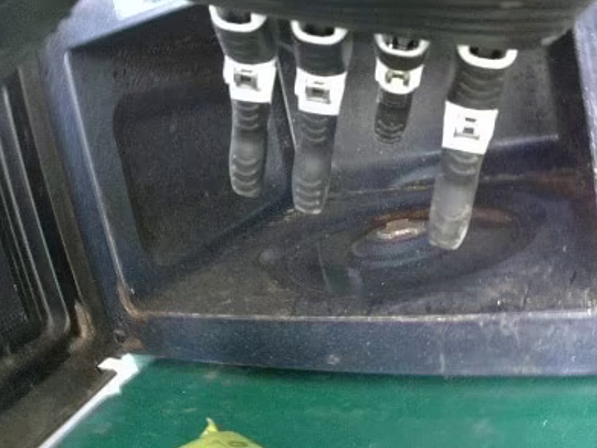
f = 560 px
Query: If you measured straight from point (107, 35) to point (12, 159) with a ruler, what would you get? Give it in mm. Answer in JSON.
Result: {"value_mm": 97}
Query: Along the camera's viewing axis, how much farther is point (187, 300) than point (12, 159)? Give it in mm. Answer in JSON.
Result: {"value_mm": 55}
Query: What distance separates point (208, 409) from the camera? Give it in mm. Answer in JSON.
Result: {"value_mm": 327}
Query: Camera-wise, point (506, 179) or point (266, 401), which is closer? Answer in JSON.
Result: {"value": "point (266, 401)"}
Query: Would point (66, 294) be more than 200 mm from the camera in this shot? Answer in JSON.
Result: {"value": true}
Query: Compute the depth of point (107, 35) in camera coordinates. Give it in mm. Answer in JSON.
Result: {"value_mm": 322}
